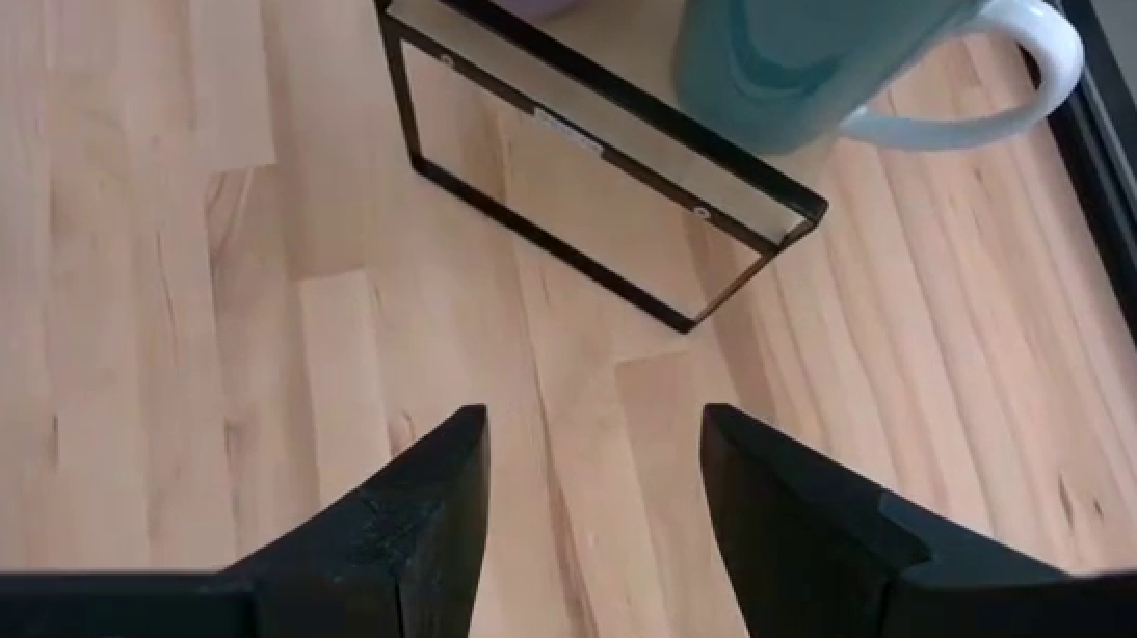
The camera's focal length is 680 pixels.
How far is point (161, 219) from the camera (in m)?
0.414
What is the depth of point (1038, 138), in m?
0.473
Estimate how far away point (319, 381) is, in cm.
39.8
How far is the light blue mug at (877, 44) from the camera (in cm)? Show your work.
Physical size ~ 13.0 cm
Edge pixels: (678, 44), (1079, 44)
Size in the image = 1079 - 678 = 401 px
Depth = focal length * physical size / size in the image = 680 * 13.0 / 401 = 22.0 cm
